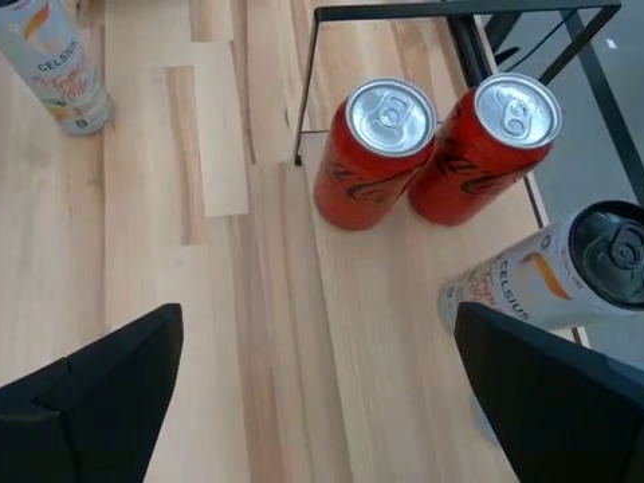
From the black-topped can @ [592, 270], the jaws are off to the left as seen in the photo.
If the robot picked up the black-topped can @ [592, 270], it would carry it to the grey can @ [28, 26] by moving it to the left in the frame.
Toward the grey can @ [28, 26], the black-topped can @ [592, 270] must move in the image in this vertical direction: up.
